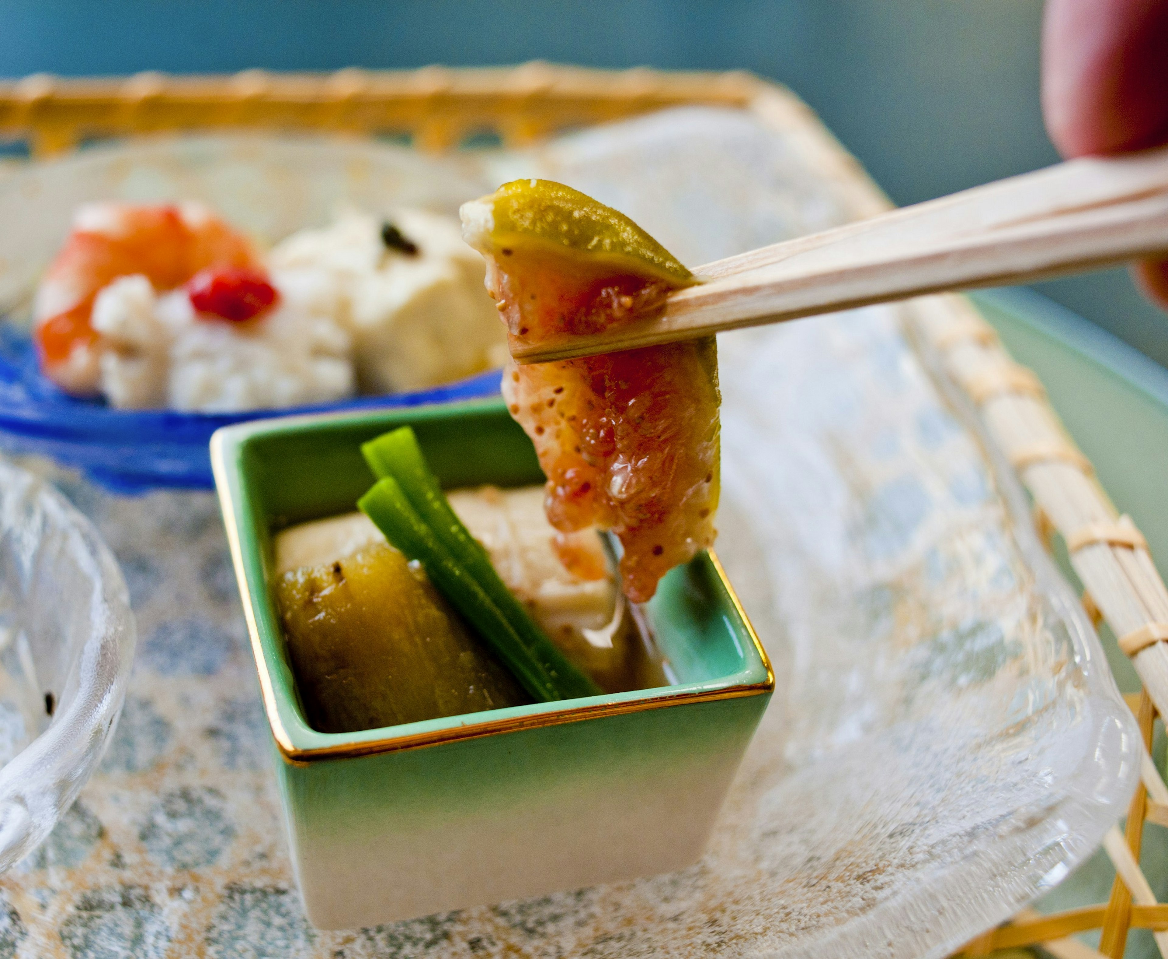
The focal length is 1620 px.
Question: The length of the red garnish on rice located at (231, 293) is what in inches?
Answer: 0.5 in

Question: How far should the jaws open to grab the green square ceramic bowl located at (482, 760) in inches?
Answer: 2.2 in

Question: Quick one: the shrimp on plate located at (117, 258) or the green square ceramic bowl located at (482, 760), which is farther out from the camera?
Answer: the shrimp on plate

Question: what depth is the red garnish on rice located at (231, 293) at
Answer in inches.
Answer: 9.1 in

